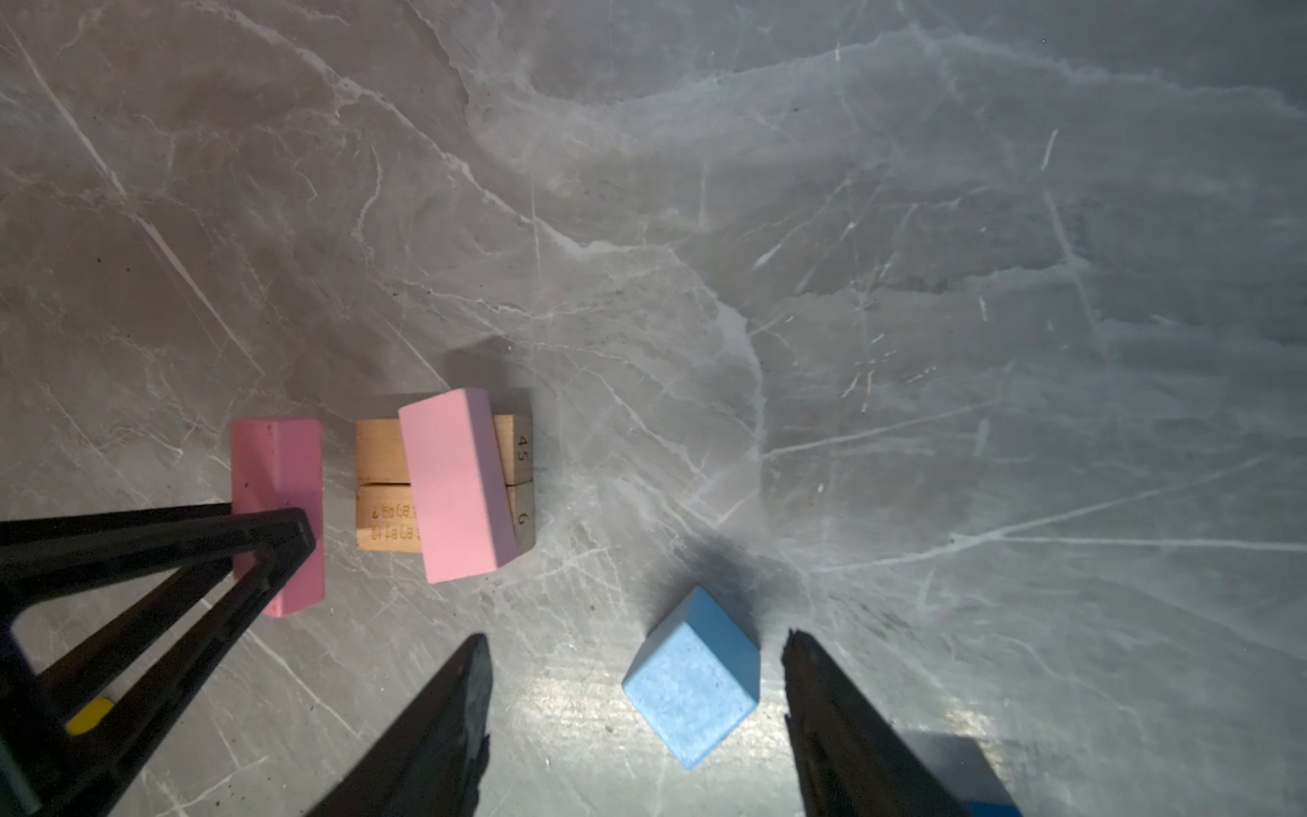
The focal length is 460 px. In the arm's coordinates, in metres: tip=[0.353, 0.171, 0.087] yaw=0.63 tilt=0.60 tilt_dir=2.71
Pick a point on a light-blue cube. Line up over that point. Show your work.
Light-blue cube: at (696, 668)
Spot straight below the gripper: (697, 556)
Error right in the picture ≈ 0.005 m
Error up in the picture ≈ -0.022 m
Picture right, in the arm's axes = (cos(yaw), sin(yaw)) = (cos(0.63), sin(0.63)) = (0.808, 0.589)
Picture up, in the arm's axes = (-sin(yaw), cos(yaw)) = (-0.589, 0.808)
Move = error right × picture right + error up × picture up = 0.005 × (0.808, 0.589) + (-0.022) × (-0.589, 0.808) = (0.017, -0.015) m
Goal = tip + move = (0.353, 0.171) + (0.017, -0.015) = (0.370, 0.156) m
Distance to move = √(0.017² + (-0.015)²) = 0.023 m
Lined up already (within 0.02 m)? 0.023 ≥ 0.02, so no
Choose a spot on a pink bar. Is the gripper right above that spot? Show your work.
Pink bar: at (451, 449)
Spot straight below the gripper: (697, 556)
Error right in the picture ≈ -0.081 m
Error up in the picture ≈ 0.037 m
Picture right, in the arm's axes = (cos(yaw), sin(yaw)) = (cos(0.63), sin(0.63)) = (0.808, 0.589)
Picture up, in the arm's axes = (-sin(yaw), cos(yaw)) = (-0.589, 0.808)
Move = error right × picture right + error up × picture up = -0.081 × (0.808, 0.589) + 0.037 × (-0.589, 0.808) = (-0.087, -0.018) m
Goal = tip + move = (0.353, 0.171) + (-0.087, -0.018) = (0.266, 0.153) m
Distance to move = √((-0.087)² + (-0.018)²) = 0.089 m
Lined up (within 0.02 m)? 0.089 ≥ 0.02, so no
